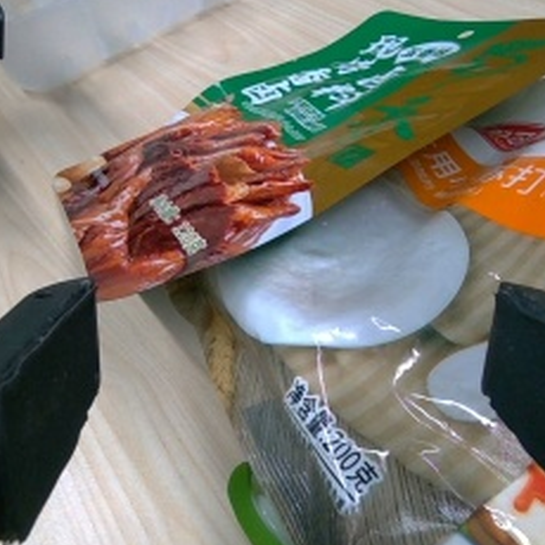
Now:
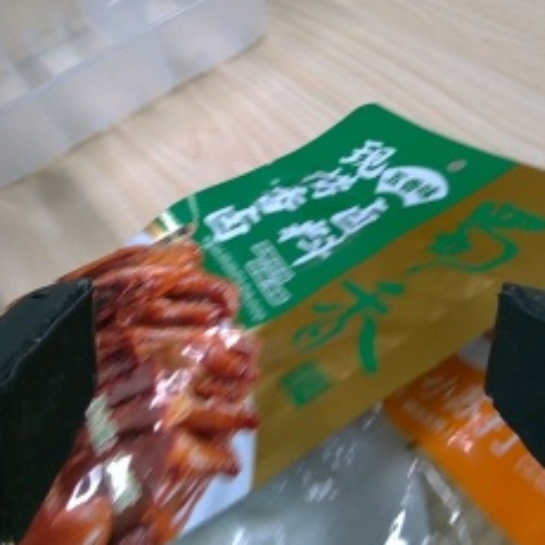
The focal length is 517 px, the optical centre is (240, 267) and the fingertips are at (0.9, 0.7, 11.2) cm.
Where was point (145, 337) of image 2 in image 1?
[198, 159]
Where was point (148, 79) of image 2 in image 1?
[179, 1]
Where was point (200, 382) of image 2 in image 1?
[252, 177]
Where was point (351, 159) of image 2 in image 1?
[369, 50]
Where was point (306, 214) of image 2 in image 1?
[334, 81]
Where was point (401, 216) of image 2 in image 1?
[421, 68]
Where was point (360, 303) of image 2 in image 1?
[392, 113]
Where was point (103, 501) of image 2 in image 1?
[175, 253]
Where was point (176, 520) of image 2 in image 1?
[247, 243]
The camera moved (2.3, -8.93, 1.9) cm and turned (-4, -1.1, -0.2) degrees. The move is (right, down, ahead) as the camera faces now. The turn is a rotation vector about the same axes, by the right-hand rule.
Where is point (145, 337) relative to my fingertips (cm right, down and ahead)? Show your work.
In image 1: (198, 159)
Lens distortion: small
Without the rotation = (198, 159) rotated by (4, 1.1, 0.2) degrees = (208, 121)
Parallax in y = 121 - 337 = -216 px
Pixels from centre = 121 - 267 = -146 px
Depth = (focal length * move down - pixels from centre * move ahead) / parallax = (517 * (-8.93) - (-146) * 1.9) / (-216) = (-4616.81 - (-277.4)) / (-216) = -4339.41 / (-216) = 20.1 cm
Right of the camera = (x - centre x) * depth / focal length = (145 - 240) * 20.1 / 517 = -3.7 cm
Down from the camera = (y - centre y) * depth / focal length = (337 - 267) * 20.1 / 517 = 2.7 cm
From the fingertips = (right, down, depth) - fingertips = (-3.7, 2.7, 20.1) - (0.9, 0.7, 11.2) = (-4.6, 2.0, 8.9) cm
If I closed now, would that point be between the fingertips? no
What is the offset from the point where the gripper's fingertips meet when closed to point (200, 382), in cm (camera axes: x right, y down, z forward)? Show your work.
In image 1: (252, 177)
Lens distortion: small
Without the rotation = (252, 177) rotated by (4, 1.1, 0.2) degrees = (263, 139)
Parallax in y = 139 - 382 = -243 px
Pixels from centre = 139 - 267 = -128 px
Depth = (focal length * move down - pixels from centre * move ahead) / parallax = (517 * (-8.93) - (-128) * 1.9) / (-243) = (-4616.81 - (-243.2)) / (-243) = -4373.61 / (-243) = 18.0 cm
Right of the camera = (x - centre x) * depth / focal length = (200 - 240) * 18.0 / 517 = -1.4 cm
Down from the camera = (y - centre y) * depth / focal length = (382 - 267) * 18.0 / 517 = 4.0 cm
From the fingertips = (right, down, depth) - fingertips = (-1.4, 4.0, 18.0) - (0.9, 0.7, 11.2) = (-2.3, 3.3, 6.8) cm
If I closed now, would that point be between the fingertips? no
